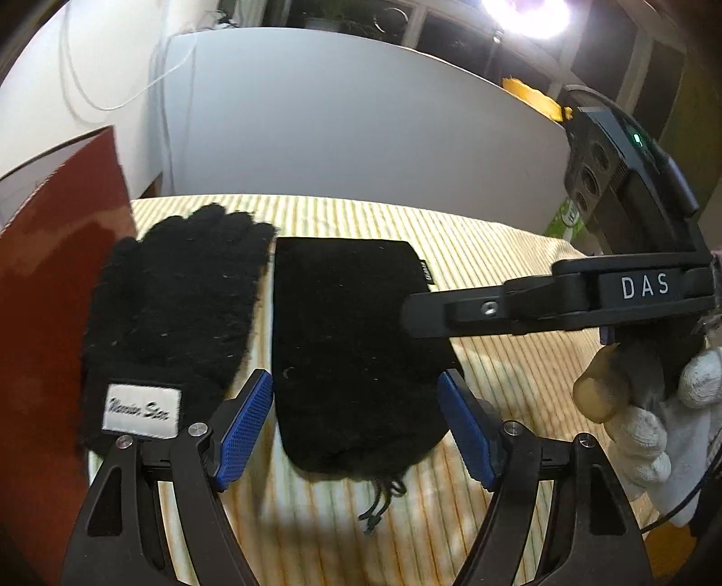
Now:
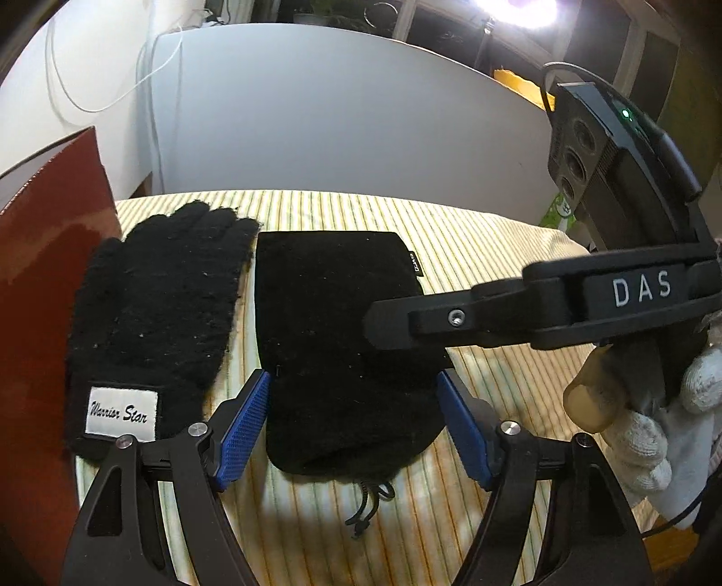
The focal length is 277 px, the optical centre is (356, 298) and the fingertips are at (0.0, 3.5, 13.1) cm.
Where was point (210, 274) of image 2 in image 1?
[228, 276]
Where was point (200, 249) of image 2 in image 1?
[217, 251]
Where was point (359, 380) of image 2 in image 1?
[373, 382]
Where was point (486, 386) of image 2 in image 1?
[490, 388]
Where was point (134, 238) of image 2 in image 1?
[151, 238]
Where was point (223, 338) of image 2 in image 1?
[243, 339]
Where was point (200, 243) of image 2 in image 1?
[217, 246]
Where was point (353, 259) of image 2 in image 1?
[366, 268]
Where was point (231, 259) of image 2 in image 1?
[249, 262]
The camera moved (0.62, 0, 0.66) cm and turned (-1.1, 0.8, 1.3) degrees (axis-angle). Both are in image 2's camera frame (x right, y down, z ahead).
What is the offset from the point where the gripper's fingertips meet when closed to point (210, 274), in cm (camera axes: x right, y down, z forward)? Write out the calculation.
Same point in image 1: (228, 276)
Lens distortion: too large to triangulate
Estimated depth ≈ 13.4 cm
Right of the camera ≈ -7.9 cm
Down from the camera ≈ -1.3 cm
From the fingertips = (right, down, depth) - fingertips = (-7.9, -1.3, 13.4) - (0.0, 3.5, 13.1) = (-7.9, -4.8, 0.3) cm
Between the fingers? no
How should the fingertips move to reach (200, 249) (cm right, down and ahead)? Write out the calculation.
Same point in image 1: (217, 251)
Lens distortion: too large to triangulate
Estimated depth ≈ 14.3 cm
Right of the camera ≈ -9.2 cm
Down from the camera ≈ -2.9 cm
From the fingertips = (right, down, depth) - fingertips = (-9.2, -2.9, 14.3) - (0.0, 3.5, 13.1) = (-9.2, -6.4, 1.2) cm
Between the fingers? no
